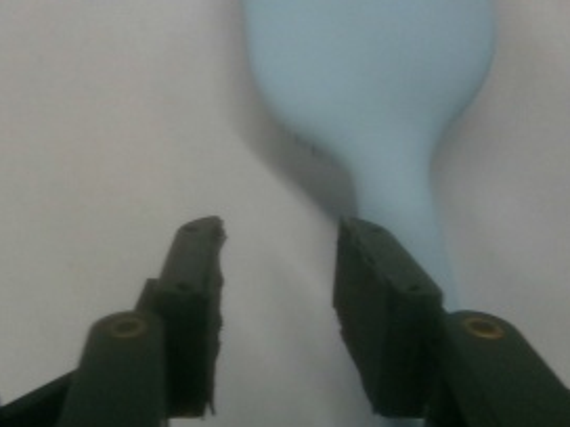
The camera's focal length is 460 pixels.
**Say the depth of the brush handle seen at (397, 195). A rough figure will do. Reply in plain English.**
It's 11 centimetres away.

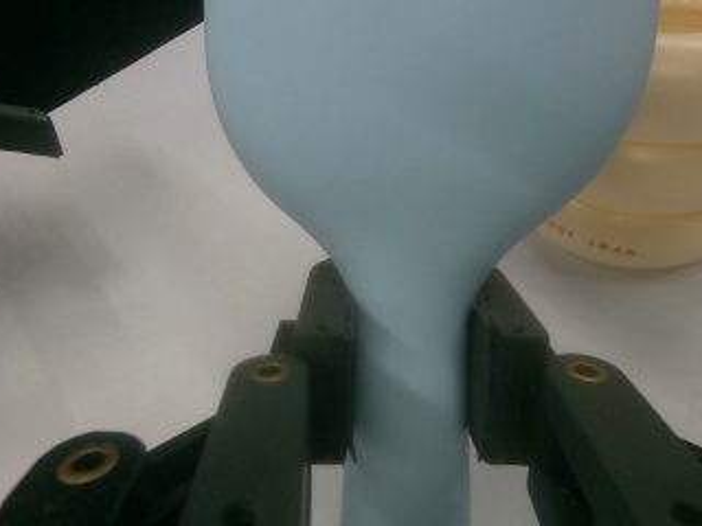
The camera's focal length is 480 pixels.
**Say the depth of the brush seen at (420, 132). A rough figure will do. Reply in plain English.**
It's 7 centimetres away.

